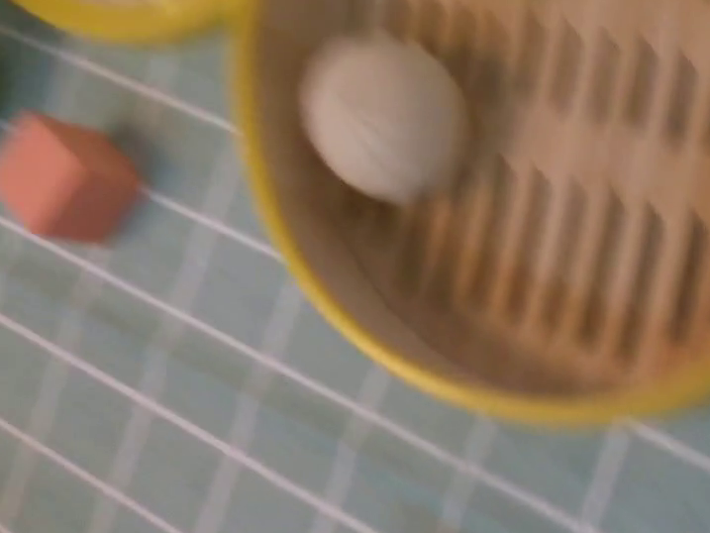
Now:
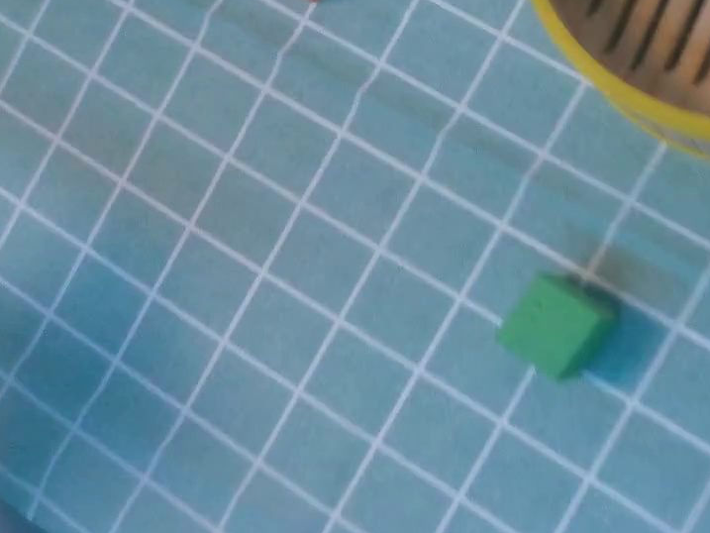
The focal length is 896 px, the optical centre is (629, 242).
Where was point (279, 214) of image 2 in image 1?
[90, 507]
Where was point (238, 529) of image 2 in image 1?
out of view
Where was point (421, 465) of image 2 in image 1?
out of view
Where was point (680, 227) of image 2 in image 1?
[536, 499]
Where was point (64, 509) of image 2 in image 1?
out of view
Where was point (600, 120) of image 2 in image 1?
hidden
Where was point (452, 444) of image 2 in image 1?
out of view
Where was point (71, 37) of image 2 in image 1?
out of view
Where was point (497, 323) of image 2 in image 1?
out of view
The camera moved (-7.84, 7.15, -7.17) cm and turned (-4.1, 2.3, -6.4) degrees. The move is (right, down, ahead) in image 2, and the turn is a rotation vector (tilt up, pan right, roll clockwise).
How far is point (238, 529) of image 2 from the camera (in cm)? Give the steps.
Match in image 1: out of view, so can't triangulate
Estimated depth ≈ 45.4 cm
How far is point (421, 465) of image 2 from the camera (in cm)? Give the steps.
Match in image 1: out of view, so can't triangulate
Estimated depth ≈ 43.0 cm
